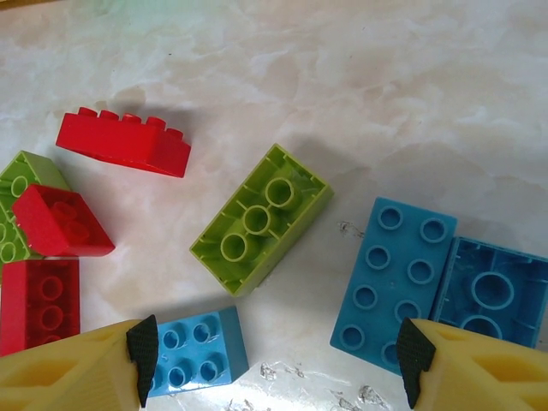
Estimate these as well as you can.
Input: Has the small blue lego at <195, 349> got more than 6.8 cm of space between it and the camera? Yes or no?
Output: yes
Input: Tell me the distance from the viewpoint to the upside-down green lego at <260, 218>. Measure in cm. No need to be exact. Leave out the unit.
Output: 16
Input: For pixel <467, 101> and the blue eight-stud lego at <394, 282>, how much farther from the camera is the first, in cm? No need to be exact. Leave out the unit.
Output: 2
